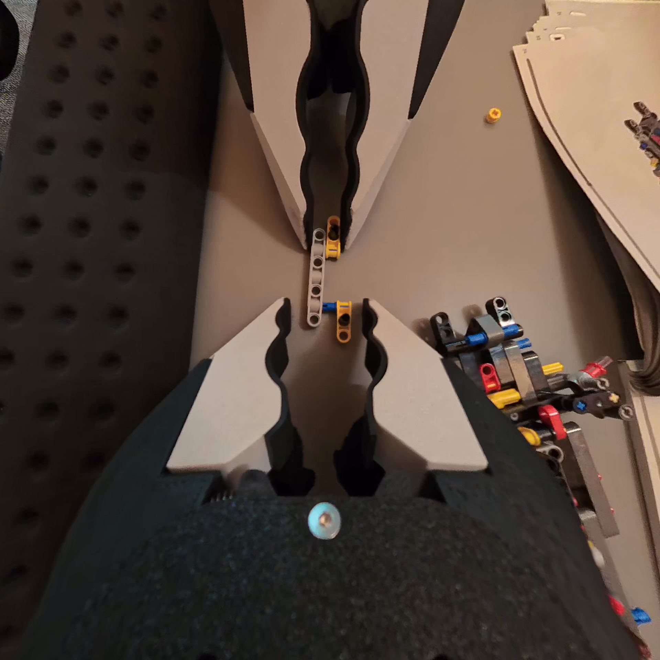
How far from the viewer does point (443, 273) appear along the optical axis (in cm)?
16.2

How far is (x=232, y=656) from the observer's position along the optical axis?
0.04 m

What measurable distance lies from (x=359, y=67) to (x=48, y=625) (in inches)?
6.74

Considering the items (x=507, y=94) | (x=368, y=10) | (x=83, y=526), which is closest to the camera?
(x=83, y=526)

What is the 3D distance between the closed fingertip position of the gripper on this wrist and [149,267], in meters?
0.09

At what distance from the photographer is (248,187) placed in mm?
164

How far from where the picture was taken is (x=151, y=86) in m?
0.15

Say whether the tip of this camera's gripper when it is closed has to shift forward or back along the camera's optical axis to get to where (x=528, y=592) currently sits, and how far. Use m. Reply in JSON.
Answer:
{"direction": "back", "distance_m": 0.111}

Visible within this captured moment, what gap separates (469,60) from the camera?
18.5 cm

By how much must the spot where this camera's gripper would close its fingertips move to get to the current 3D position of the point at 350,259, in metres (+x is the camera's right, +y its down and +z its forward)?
(0.013, -0.026, 0.009)

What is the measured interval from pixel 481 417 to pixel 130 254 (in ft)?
0.53

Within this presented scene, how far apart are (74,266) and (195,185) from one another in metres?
0.07

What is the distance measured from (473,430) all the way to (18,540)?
181 millimetres

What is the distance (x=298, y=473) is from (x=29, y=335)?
0.14m

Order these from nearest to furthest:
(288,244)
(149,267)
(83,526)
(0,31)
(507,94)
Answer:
(83,526) → (149,267) → (288,244) → (507,94) → (0,31)

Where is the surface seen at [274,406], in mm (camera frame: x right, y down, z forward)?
(-15, 21, 76)

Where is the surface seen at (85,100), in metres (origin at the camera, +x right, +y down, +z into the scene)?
(-0.128, -0.120, 0.145)

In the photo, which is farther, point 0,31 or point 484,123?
point 0,31

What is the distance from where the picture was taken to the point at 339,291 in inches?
6.23

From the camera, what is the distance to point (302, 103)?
0.12 metres

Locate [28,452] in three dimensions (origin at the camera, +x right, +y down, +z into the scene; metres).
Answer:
(-0.130, 0.053, 0.119)

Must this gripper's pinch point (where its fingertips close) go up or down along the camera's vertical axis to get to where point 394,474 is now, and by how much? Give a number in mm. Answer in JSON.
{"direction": "down", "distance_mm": 46}

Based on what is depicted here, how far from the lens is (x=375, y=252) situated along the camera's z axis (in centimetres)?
16.3

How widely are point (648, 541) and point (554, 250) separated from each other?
163 mm

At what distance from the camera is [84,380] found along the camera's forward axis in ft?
0.41

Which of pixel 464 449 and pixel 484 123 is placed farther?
pixel 484 123

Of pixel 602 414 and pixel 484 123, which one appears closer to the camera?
pixel 602 414
